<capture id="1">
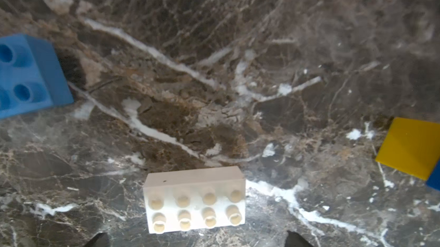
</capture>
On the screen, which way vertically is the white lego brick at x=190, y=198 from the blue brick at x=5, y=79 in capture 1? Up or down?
down
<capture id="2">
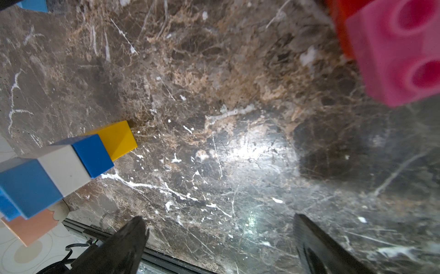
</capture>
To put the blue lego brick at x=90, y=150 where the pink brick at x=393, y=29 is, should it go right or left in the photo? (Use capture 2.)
right
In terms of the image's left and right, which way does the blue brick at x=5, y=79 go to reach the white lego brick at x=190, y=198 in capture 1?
right
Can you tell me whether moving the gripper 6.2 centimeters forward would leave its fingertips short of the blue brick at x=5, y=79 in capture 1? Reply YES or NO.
NO
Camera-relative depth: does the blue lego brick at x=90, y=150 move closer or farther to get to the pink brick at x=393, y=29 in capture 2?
closer
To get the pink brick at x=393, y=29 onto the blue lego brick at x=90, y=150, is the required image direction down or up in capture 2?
down
